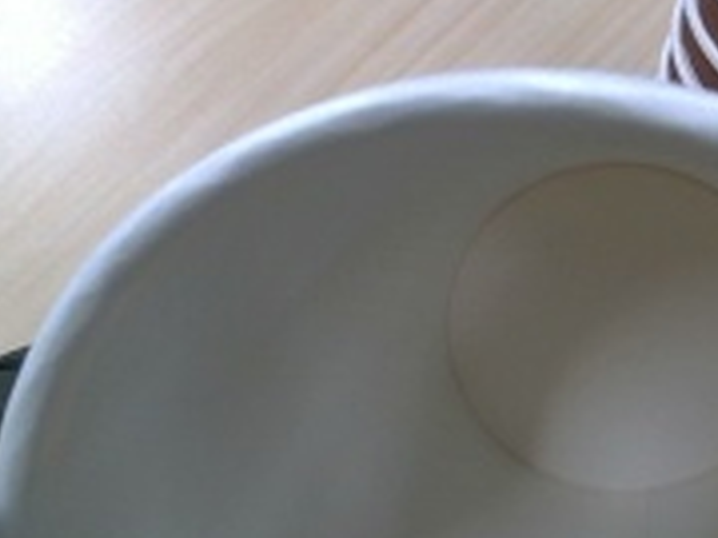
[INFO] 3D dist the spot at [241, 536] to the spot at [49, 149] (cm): 22.0
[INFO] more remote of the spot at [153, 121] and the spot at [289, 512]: spot at [153, 121]
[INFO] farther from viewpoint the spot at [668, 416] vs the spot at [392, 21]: spot at [392, 21]
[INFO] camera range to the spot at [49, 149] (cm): 28.0
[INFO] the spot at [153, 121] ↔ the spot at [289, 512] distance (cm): 21.1
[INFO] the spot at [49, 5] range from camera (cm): 31.4
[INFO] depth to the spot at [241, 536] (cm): 8.7
